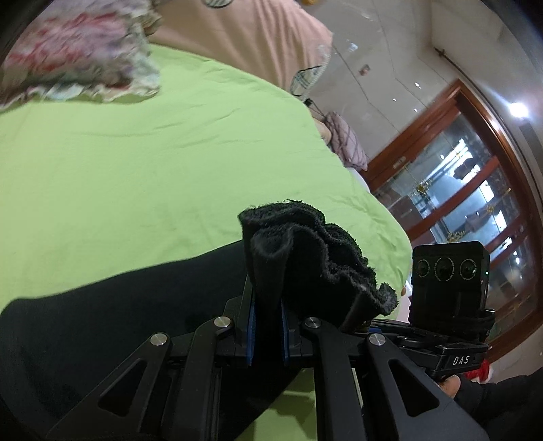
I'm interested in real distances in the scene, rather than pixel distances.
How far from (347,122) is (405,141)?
68.2cm

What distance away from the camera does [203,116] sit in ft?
0.973

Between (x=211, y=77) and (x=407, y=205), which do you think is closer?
(x=211, y=77)

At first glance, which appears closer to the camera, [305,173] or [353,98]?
[305,173]

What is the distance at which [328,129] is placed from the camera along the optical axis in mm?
1384

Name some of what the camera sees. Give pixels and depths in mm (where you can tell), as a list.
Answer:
- pink cover (244,37)
- wooden-framed glass door (458,190)
- black pants (102,315): 92 mm
- green sheet (136,153): 191 mm

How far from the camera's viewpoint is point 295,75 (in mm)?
607

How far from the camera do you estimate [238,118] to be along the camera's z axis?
35.7cm

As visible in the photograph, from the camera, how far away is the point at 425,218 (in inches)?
64.84

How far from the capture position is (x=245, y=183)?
275mm

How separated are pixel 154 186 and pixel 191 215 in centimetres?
5.1

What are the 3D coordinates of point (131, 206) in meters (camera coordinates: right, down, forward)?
(-0.125, -0.020, 0.163)

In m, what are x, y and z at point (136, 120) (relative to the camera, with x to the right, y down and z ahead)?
(-0.172, -0.141, 0.210)

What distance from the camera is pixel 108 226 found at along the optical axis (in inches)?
5.49

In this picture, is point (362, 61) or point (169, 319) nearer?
point (169, 319)

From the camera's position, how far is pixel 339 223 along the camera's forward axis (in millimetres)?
375

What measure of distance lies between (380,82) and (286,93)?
4.067 ft

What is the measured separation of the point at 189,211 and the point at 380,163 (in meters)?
1.937
